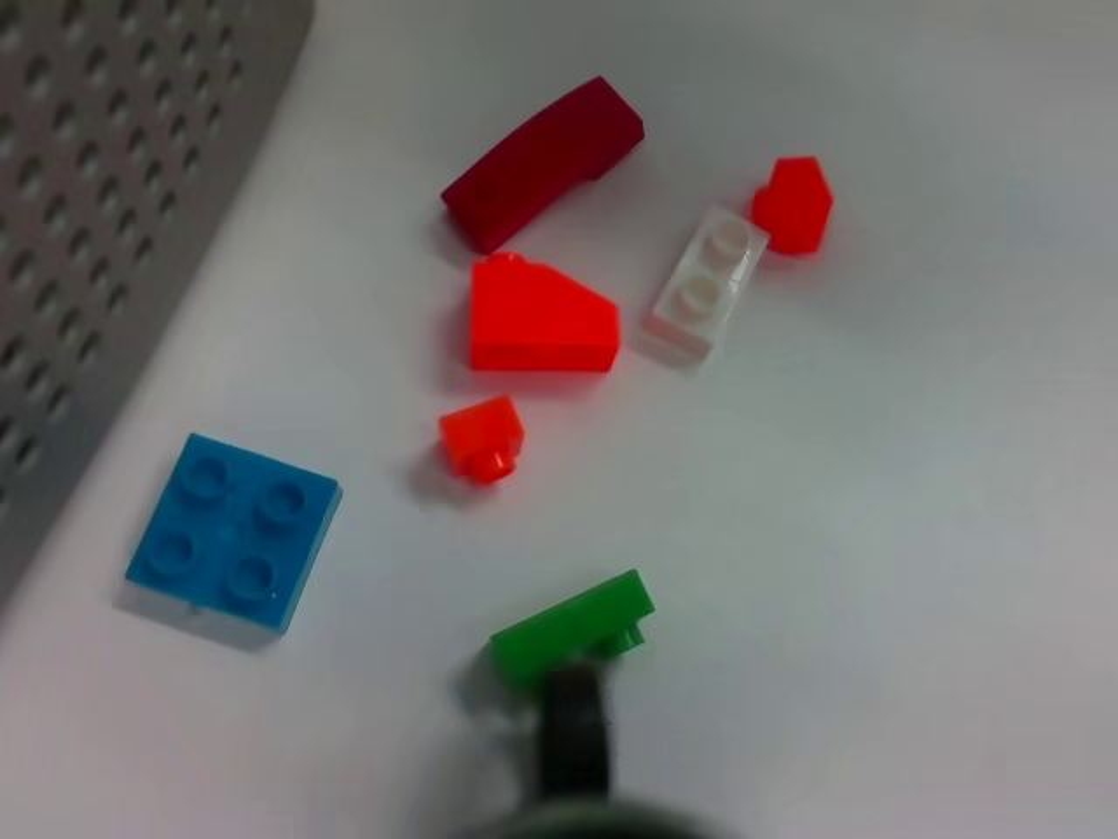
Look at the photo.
Prompt: What's nearer the camera in this picture, the dark red block at pixel (587,130) or the blue block at pixel (238,525)?
Response: The blue block.

Prompt: The dark red block at pixel (587,130), length end to end, in centimeters?
Response: 4.8 centimeters.

Prompt: Measure the width of the dark red block at pixel (587,130) from the image. Report lengths in centimeters.
Response: 1.7 centimeters.

